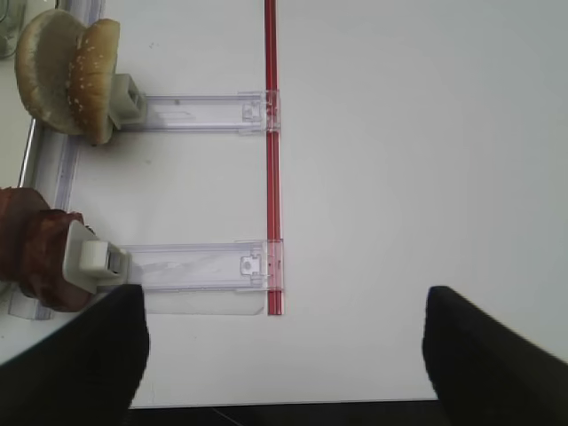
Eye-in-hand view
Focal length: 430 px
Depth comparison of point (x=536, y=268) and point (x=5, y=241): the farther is point (x=536, y=268).
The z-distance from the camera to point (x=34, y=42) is 28.4 cm.
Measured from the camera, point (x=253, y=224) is 33.9 cm away.
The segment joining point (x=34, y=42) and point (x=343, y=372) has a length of 30.3 cm.
